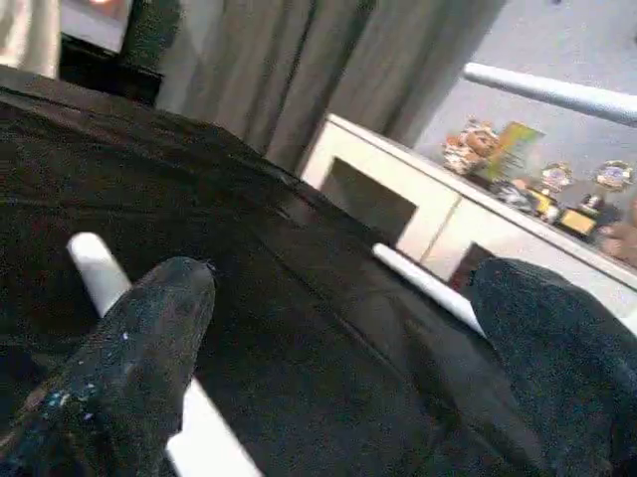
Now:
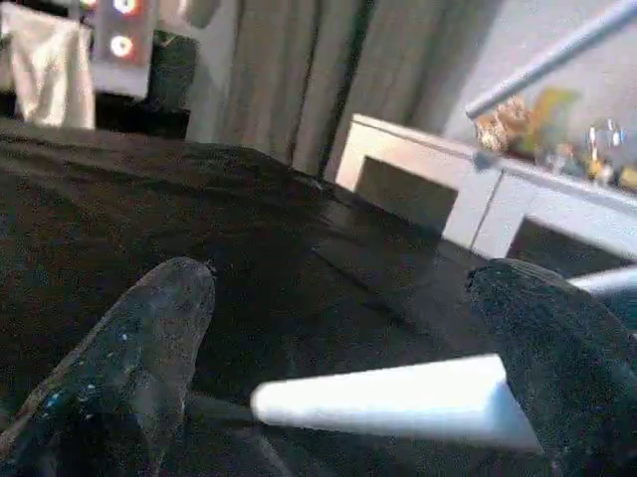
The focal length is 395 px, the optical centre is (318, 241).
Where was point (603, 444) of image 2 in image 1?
on the gripper
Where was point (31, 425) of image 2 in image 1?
on the gripper
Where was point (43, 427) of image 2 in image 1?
on the gripper
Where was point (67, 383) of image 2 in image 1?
on the gripper
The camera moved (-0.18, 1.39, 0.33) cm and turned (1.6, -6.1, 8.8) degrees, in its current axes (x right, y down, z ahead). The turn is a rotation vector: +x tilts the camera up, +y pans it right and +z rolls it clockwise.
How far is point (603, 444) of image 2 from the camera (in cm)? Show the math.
In image 1: it moves with the camera, so can't triangulate
Depth by eye ≈ 6.6 cm
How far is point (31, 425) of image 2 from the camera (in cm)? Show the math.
In image 1: it moves with the camera, so can't triangulate
Depth by eye ≈ 5.2 cm
